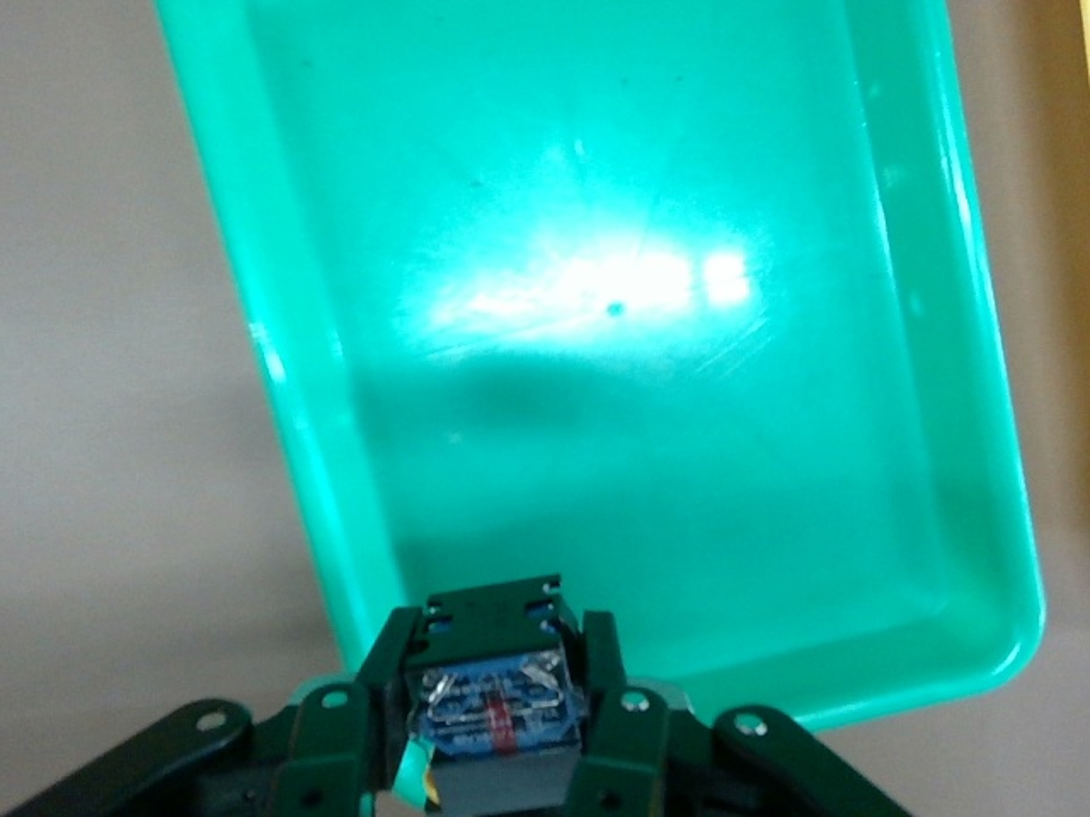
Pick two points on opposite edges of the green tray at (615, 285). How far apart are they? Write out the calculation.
Actual size: about 25.1 cm
Opposite edges: (273, 399), (988, 282)
Size in the image = sqrt((988 - 273)^2 + (399 - 282)^2) = 725 px
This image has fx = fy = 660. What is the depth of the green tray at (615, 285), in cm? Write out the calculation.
Distance = focal length * actual size / size in the image = 660 * 25.1 / 725 = 22.8 cm
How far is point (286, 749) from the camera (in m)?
0.107
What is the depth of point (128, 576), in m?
0.261
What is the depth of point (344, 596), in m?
0.240
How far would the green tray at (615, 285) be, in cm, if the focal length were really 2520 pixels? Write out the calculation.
Distance = focal length * actual size / size in the image = 2520 * 25.1 / 725 = 87.2 cm
